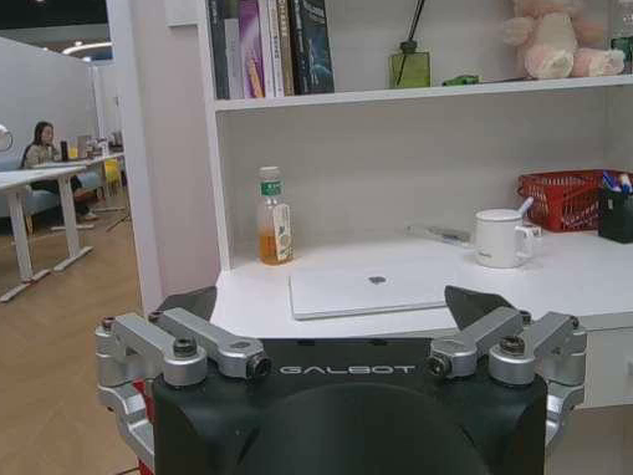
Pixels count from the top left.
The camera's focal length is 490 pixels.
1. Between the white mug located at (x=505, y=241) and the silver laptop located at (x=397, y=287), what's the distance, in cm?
roughly 23.9 cm
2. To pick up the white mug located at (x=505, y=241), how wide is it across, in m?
roughly 0.103 m
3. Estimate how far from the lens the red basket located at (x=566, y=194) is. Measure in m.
roughly 1.087 m
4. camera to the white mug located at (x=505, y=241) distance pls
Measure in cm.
roughly 90.2 cm
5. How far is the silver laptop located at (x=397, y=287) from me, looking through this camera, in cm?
roughly 82.1 cm
